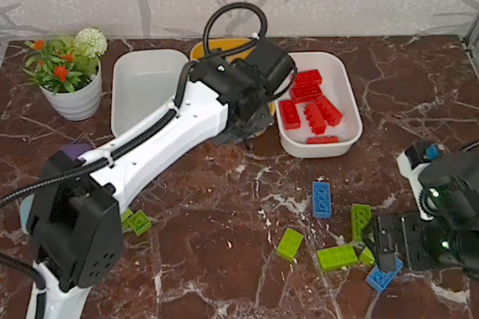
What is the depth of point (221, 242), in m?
0.913
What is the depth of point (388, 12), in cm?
122.7
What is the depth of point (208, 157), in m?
1.028
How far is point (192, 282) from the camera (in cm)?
86.5
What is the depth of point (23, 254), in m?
0.899
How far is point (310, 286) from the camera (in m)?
0.862
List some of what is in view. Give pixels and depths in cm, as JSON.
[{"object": "small green lego brick", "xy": [288, 246], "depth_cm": 89.5}, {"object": "potted plant white pot", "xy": [67, 69], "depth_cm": 97.6}]
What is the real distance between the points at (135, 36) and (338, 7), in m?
0.498
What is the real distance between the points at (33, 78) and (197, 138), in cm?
50.7
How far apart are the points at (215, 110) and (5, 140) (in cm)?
63.9
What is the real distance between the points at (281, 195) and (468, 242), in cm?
46.7
